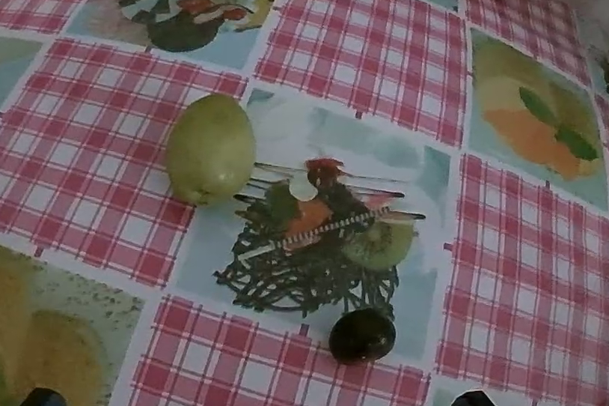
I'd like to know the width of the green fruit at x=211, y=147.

Roughly 3.9 centimeters.

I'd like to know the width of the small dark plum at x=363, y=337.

Roughly 2.8 centimeters.

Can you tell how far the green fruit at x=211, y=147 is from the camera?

Roughly 18.3 centimeters.

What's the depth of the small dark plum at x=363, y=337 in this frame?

Roughly 17.4 centimeters.

